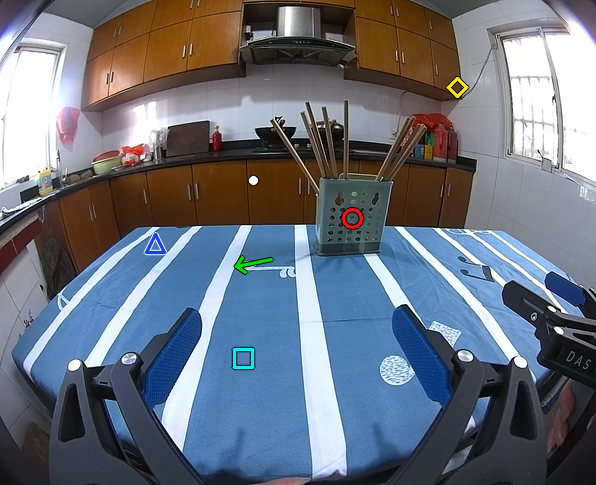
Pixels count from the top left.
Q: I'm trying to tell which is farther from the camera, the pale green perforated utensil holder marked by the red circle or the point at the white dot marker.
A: The point at the white dot marker
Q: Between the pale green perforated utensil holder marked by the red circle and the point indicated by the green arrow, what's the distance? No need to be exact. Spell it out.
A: Nine inches
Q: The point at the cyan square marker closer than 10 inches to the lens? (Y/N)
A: Y
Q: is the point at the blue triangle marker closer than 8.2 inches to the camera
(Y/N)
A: N
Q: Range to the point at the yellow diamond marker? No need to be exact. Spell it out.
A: Fifty-five inches
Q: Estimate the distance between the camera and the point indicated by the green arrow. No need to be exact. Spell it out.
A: Fifteen inches
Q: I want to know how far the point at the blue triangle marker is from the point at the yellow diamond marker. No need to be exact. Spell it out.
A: Ninety-nine inches
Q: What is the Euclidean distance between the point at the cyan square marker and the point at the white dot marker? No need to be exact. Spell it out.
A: Fifty-four inches
